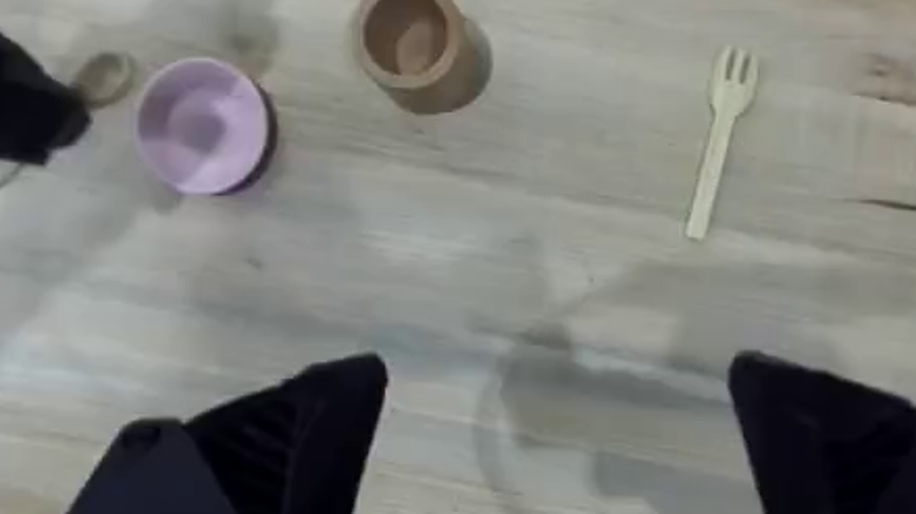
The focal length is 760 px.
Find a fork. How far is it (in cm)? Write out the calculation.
Pixel: (717, 140)
Edge pixels: (702, 239), (740, 48)
Size in the image = sqrt((740 - 702)^2 + (239 - 48)^2) = 195 px
Real size ≈ 11.4 cm
Depth = focal length * real size / size in the image = 760 * 11.4 / 195 = 44.4 cm
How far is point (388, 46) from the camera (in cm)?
42.6
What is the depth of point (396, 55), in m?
0.440
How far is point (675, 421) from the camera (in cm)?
45.8
